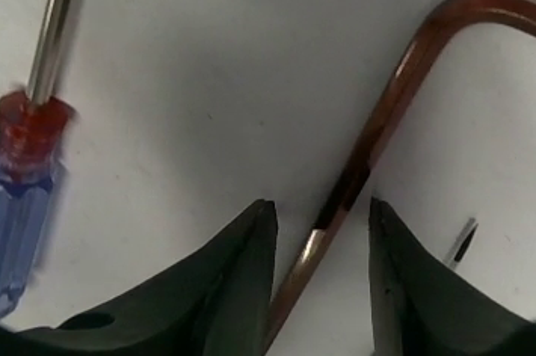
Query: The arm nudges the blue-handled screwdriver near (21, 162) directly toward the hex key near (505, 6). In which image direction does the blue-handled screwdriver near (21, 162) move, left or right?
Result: right
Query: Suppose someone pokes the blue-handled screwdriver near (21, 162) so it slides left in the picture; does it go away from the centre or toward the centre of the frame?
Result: away from the centre
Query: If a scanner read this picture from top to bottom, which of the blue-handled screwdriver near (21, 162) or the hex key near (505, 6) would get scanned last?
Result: the blue-handled screwdriver
